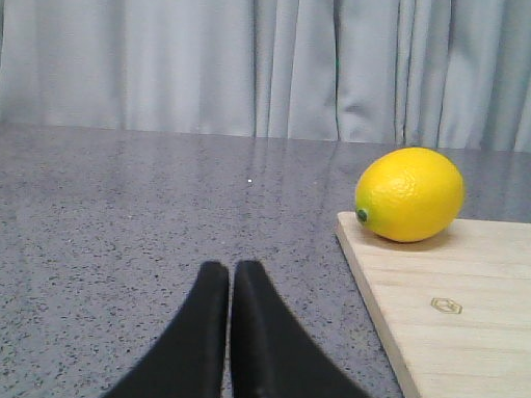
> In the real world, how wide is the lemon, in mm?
It's about 78 millimeters across.
